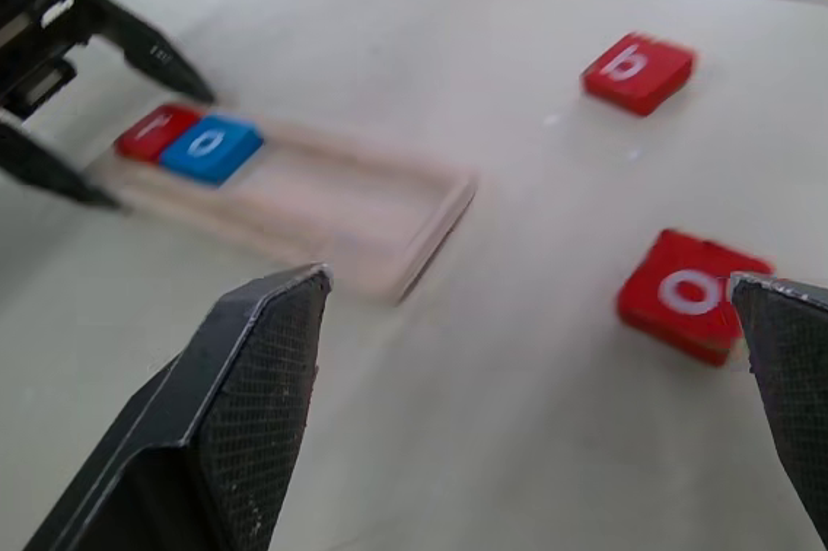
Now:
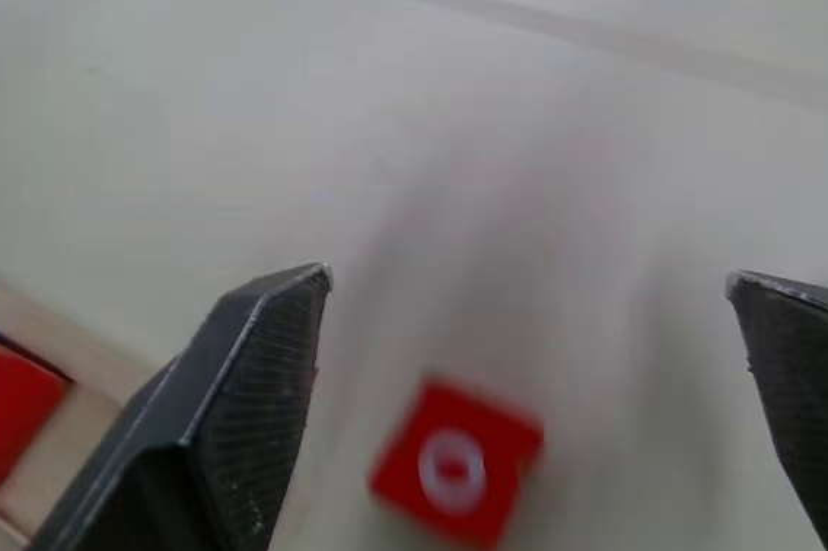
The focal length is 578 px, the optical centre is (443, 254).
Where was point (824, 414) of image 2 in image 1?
on the gripper
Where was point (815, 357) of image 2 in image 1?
on the gripper
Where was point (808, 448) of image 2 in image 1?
on the gripper
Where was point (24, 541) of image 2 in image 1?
hidden
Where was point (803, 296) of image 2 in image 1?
on the gripper
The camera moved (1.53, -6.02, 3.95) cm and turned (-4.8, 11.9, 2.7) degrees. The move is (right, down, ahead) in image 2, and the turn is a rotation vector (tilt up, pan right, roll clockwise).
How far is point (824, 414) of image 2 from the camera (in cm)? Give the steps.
In image 1: it moves with the camera, so can't triangulate
Depth ≈ 7.3 cm
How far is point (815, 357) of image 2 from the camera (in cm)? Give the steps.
In image 1: it moves with the camera, so can't triangulate
Depth ≈ 7.6 cm
